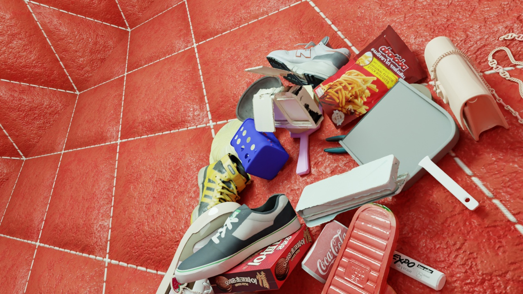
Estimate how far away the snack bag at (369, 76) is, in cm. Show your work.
Opposite edges: (323, 110), (409, 49)
Real size parallel to the image plane: about 22.0 cm
Apparent size = sqrt((409 - 323)^2 + (110 - 49)^2) = 105 px
Focal length: about 370 px
Depth = focal length * real size / apparent size = 370 * 22.0 / 105 = 77.5 cm
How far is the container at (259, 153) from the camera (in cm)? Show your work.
Opposite edges: (234, 135), (281, 168)
Real size parallel to the image plane: about 13.2 cm
Apparent size = sqrt((281 - 234)^2 + (168 - 135)^2) = 57 px
Depth = focal length * real size / apparent size = 370 * 13.2 / 57 = 85.7 cm
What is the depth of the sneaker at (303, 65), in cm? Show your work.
Opposite edges: (273, 67), (345, 48)
Real size parallel to the image plane: about 18.4 cm
Apparent size = sqrt((345 - 273)^2 + (67 - 48)^2) = 74 px
Depth = focal length * real size / apparent size = 370 * 18.4 / 74 = 92.0 cm
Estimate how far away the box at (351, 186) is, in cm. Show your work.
Opposite edges: (300, 215), (407, 173)
Real size parallel to the image plane: about 19.3 cm
Apparent size = sqrt((407 - 300)^2 + (215 - 173)^2) = 115 px
Depth = focal length * real size / apparent size = 370 * 19.3 / 115 = 62.1 cm
